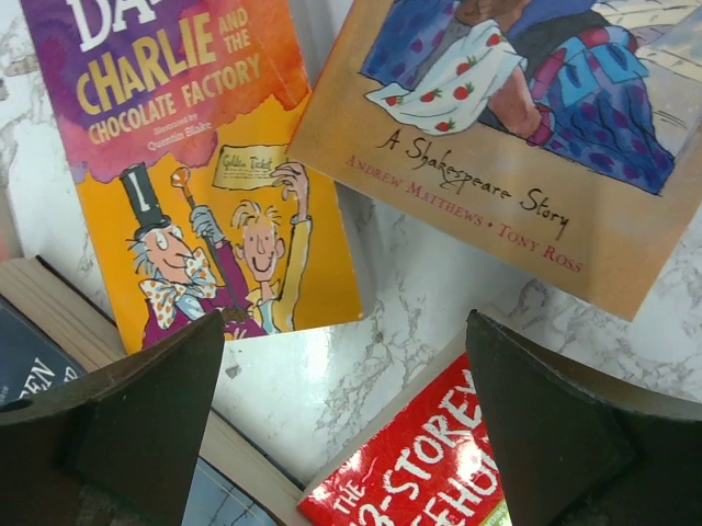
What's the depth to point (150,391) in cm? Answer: It's 9.5 centimetres away.
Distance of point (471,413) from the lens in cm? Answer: It's 16.3 centimetres away.
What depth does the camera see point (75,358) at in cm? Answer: I'd say 19.6 centimetres.
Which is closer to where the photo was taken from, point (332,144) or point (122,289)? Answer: Going with point (332,144).
